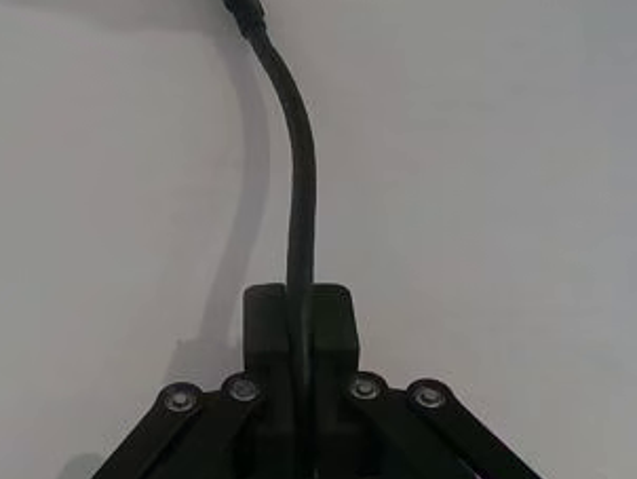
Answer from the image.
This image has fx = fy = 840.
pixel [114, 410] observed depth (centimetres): 17.1
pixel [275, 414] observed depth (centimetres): 14.5
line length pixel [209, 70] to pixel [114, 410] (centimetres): 9.7
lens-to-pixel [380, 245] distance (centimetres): 19.3
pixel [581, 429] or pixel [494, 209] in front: pixel [581, 429]
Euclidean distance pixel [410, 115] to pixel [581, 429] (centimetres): 8.8
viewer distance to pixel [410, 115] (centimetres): 21.4
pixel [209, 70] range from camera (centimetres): 22.3
